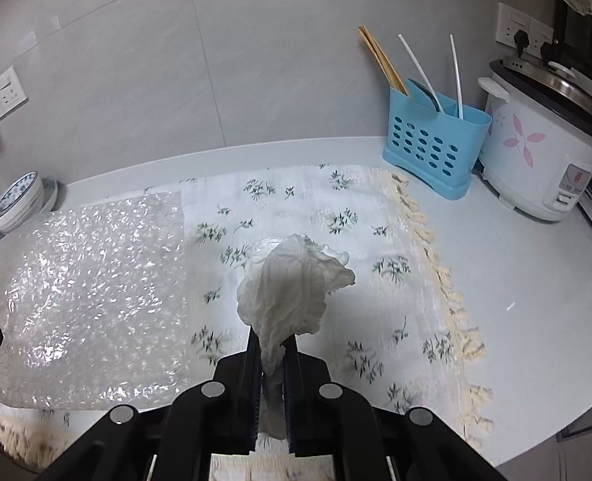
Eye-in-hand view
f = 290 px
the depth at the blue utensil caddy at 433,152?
386 millimetres
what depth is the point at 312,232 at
366 millimetres
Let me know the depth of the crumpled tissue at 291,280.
102 millimetres
